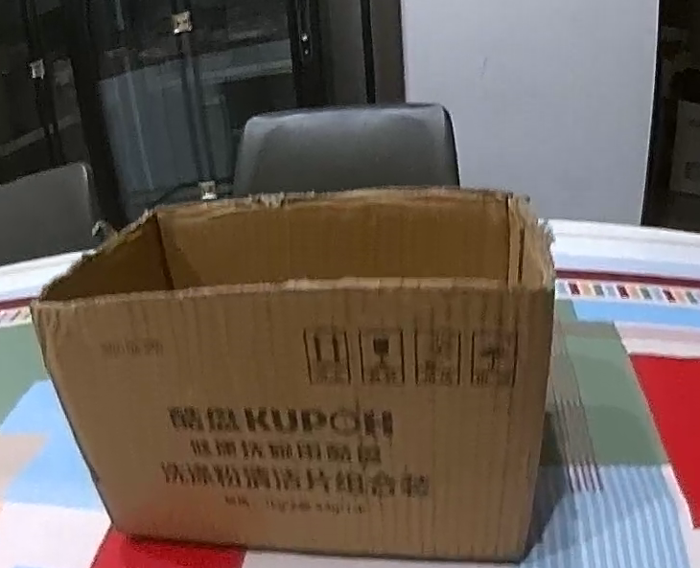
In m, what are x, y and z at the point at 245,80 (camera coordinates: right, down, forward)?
(-0.283, -0.565, 1.535)

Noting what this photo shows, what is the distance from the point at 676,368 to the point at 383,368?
0.300m

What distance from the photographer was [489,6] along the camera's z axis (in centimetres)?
124.0

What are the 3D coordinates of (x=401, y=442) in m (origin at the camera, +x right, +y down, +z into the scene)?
(0.021, 0.065, 0.238)

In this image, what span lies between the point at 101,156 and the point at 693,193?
3.122 metres

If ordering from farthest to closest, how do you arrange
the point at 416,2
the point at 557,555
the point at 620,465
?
the point at 416,2 → the point at 620,465 → the point at 557,555

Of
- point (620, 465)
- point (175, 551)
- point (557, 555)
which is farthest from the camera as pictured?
point (620, 465)

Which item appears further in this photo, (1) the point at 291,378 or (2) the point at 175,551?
(2) the point at 175,551

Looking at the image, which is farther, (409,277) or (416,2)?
(416,2)

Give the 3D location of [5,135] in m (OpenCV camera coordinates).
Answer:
(-1.149, -0.581, 1.730)

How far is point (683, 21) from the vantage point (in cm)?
304.0

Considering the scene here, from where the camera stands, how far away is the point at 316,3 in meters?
1.391

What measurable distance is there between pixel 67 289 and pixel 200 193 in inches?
58.13

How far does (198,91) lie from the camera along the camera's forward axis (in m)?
1.567

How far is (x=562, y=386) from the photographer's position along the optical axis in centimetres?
39.8

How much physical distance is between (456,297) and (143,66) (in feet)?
5.305

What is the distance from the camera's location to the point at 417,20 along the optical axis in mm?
1285

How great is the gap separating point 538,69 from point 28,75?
1.476 meters

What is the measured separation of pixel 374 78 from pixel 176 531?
49.95 inches

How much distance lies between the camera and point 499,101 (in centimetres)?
133.5

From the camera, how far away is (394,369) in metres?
0.224

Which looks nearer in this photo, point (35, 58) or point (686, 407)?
point (686, 407)

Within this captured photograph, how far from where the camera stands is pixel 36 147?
173.5cm
